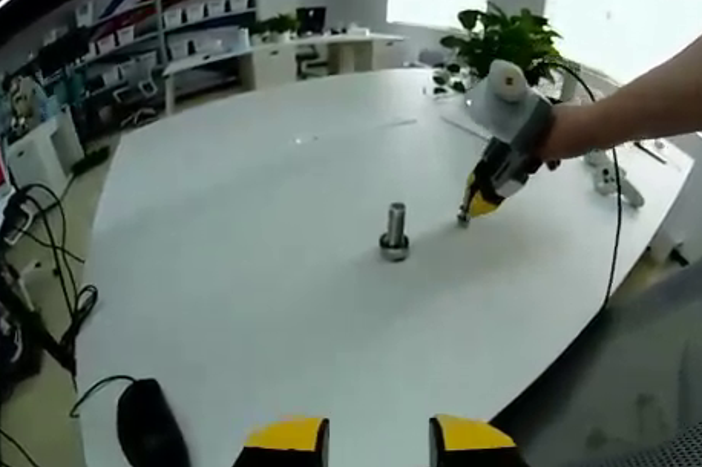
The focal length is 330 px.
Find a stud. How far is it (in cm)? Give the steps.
Location: (394, 231)
Edges: (393, 202), (393, 261)
Size in pixels = 261 − 202 = 59 px
Physical size ≈ 6.9 cm
Depth = focal length × physical size ÷ size in pixels = 330 × 6.9 ÷ 59 = 38.6 cm
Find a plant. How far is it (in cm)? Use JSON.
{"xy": [500, 46], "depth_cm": 75.6}
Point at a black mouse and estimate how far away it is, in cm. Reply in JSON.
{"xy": [152, 440], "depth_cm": 20.6}
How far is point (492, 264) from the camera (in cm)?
38.4
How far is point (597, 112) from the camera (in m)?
0.236
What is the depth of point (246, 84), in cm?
307.1
